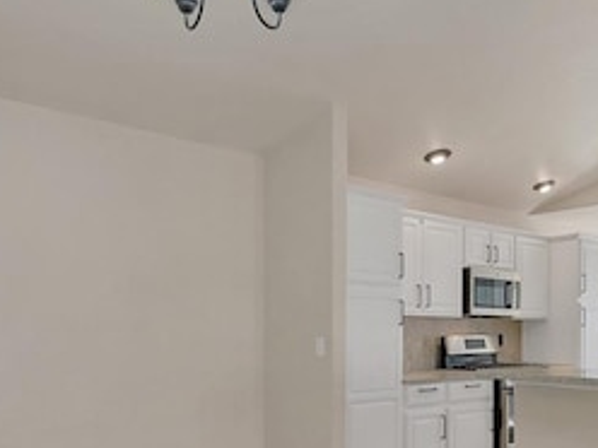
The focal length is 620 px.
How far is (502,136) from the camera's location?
476cm

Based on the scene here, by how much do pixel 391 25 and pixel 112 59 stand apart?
1.44 meters

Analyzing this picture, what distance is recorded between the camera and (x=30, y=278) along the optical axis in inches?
135

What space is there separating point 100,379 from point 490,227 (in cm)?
348

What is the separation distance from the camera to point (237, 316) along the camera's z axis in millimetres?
4184

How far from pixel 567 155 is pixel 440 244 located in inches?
52.0

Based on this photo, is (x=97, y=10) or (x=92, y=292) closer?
(x=97, y=10)

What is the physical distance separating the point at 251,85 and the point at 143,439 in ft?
7.14

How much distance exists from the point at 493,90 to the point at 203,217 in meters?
2.05

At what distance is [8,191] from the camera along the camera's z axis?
346 cm

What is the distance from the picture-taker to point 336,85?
12.6ft

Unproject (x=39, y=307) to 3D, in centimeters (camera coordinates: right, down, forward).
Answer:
(-140, 48, 344)

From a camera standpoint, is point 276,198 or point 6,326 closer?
point 6,326

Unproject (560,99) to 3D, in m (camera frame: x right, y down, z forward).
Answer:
(1.82, -0.82, 4.42)

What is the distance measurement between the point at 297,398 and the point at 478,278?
2084 mm

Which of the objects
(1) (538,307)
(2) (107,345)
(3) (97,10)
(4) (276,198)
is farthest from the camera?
(1) (538,307)

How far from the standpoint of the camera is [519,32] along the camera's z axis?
3651 millimetres

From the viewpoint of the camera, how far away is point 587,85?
431 centimetres

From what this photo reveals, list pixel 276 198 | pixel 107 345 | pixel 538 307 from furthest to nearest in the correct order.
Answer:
pixel 538 307
pixel 276 198
pixel 107 345

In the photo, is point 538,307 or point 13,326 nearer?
point 13,326

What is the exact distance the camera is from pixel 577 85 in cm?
428

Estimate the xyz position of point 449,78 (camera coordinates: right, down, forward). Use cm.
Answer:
(94, -86, 399)

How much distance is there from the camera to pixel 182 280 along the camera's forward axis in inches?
157
